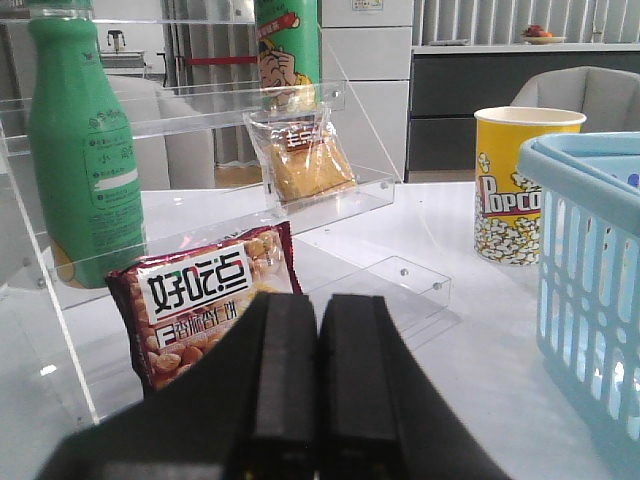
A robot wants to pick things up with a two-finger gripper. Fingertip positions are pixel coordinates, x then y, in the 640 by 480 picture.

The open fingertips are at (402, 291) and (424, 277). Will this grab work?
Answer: Yes

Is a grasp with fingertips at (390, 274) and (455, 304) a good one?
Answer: Yes

